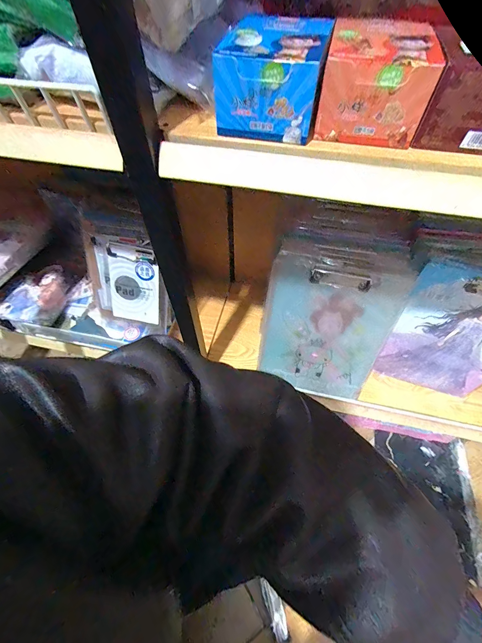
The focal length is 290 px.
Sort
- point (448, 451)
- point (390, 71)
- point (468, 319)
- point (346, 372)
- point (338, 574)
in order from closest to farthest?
1. point (338, 574)
2. point (390, 71)
3. point (468, 319)
4. point (346, 372)
5. point (448, 451)

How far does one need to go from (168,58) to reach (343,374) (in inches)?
21.77

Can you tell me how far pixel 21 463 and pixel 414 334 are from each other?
600 mm

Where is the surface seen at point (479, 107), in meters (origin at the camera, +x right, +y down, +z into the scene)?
(0.176, -0.158, 0.212)

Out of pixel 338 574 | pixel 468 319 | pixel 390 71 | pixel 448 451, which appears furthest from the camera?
pixel 448 451

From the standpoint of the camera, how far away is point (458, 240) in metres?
0.467

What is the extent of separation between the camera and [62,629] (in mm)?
153

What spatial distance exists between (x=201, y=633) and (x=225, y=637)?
44mm

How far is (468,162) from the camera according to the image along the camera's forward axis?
0.230m

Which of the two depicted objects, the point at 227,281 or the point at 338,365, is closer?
the point at 338,365

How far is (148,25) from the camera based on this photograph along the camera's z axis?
0.216 metres

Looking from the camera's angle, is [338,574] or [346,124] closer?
[338,574]

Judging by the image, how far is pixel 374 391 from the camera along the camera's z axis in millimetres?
634

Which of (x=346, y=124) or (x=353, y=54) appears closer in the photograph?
(x=353, y=54)

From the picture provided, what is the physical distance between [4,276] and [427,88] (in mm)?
790

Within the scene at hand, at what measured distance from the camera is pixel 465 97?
0.210m

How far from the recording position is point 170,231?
592mm

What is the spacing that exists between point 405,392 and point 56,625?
0.666m

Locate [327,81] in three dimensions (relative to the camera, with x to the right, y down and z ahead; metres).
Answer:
(0.065, -0.182, 0.219)

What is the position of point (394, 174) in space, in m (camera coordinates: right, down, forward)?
(0.129, -0.123, 0.241)

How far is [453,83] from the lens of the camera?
8.08 inches

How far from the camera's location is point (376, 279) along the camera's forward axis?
45.6 cm

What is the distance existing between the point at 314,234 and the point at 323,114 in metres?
0.285
